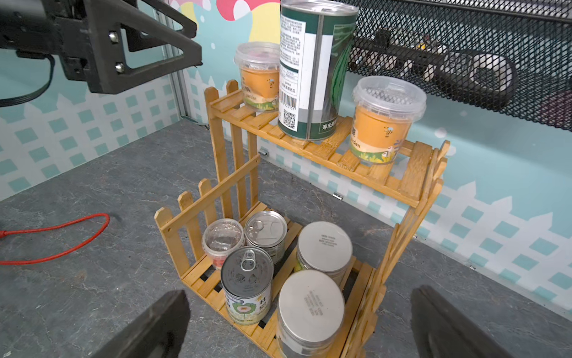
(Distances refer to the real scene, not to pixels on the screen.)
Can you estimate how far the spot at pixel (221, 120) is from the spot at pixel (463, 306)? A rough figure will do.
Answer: 53 centimeters.
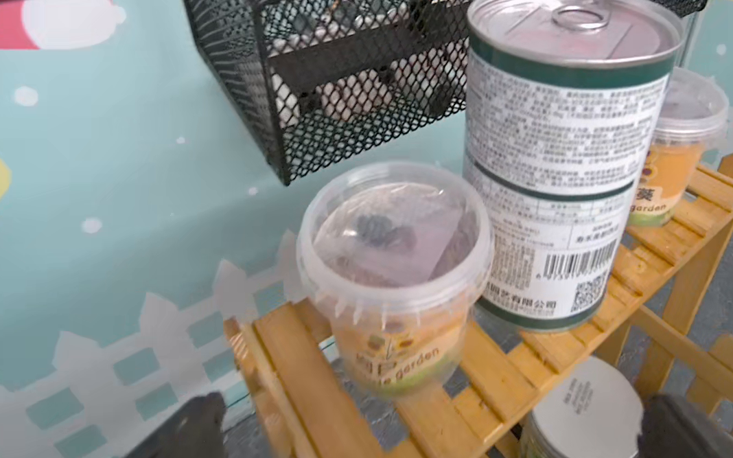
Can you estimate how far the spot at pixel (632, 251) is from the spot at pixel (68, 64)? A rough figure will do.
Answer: 35 centimeters.
